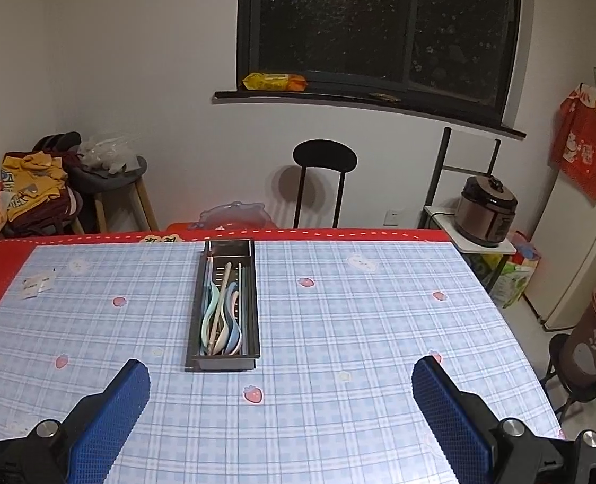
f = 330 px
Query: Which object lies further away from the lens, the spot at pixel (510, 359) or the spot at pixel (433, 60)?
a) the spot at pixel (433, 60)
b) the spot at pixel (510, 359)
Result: a)
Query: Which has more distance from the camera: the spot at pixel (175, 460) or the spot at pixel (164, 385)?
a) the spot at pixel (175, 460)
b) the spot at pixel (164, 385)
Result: b)
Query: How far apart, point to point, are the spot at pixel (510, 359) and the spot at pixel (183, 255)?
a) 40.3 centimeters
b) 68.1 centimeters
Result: b)
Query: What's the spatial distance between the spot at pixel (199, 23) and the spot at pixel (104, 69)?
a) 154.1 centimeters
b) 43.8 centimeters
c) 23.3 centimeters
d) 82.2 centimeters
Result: b)
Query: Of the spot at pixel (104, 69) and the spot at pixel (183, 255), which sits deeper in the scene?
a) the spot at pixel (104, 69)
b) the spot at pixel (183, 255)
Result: a)
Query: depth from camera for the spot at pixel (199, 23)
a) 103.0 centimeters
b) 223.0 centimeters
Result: a)
